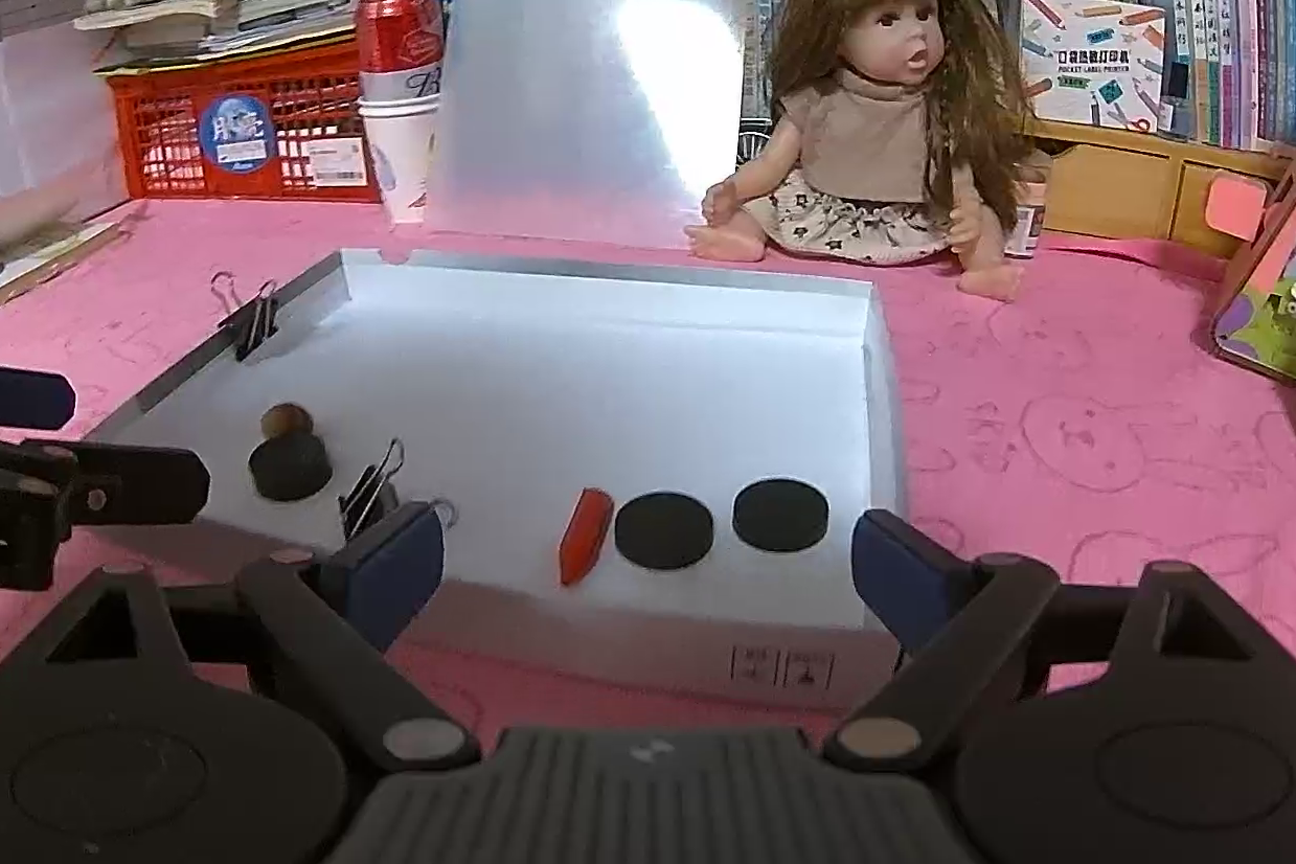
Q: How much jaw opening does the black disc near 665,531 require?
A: 3.3 cm
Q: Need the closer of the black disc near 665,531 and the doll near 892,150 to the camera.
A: the black disc
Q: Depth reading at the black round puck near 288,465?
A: 27.4 cm
